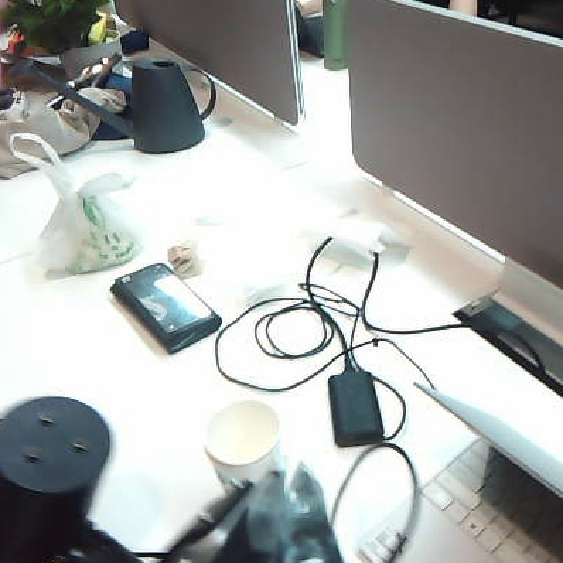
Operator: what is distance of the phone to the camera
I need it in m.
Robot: I'd estimate 0.848 m.
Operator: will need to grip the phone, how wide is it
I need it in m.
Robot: Close to 0.080 m.
